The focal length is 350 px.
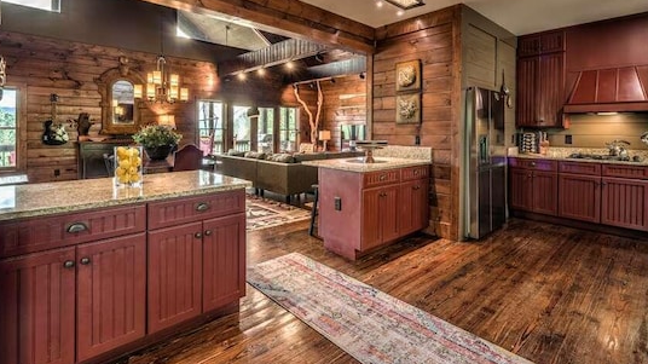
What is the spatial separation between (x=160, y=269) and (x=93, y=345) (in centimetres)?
46

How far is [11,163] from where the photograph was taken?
23.1 feet

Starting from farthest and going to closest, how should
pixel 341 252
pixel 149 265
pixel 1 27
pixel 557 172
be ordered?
pixel 1 27
pixel 557 172
pixel 341 252
pixel 149 265

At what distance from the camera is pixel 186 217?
2.25 metres

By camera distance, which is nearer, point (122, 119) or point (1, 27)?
point (1, 27)

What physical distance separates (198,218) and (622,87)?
207 inches

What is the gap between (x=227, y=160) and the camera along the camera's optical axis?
7857 millimetres

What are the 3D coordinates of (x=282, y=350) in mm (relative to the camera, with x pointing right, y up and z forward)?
(-244, -1005, 2159)

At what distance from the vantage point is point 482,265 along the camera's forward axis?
3394mm

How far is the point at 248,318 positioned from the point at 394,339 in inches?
40.3

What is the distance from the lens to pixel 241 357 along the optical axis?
82.6 inches

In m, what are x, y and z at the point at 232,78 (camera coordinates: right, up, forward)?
(-2.52, 2.91, 9.96)

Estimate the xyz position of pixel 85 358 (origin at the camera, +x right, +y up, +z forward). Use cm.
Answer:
(-123, -91, 194)

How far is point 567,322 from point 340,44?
3.75 m

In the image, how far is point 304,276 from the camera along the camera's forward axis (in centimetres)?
323

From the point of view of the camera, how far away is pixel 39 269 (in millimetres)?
1767

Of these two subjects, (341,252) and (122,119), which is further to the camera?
(122,119)

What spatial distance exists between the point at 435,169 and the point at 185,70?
7338mm

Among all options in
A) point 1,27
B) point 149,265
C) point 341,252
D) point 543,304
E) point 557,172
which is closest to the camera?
point 149,265

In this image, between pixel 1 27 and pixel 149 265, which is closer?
pixel 149 265

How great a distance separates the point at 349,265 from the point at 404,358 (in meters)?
1.49

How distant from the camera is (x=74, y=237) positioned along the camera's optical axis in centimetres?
186

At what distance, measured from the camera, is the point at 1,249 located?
1679 mm
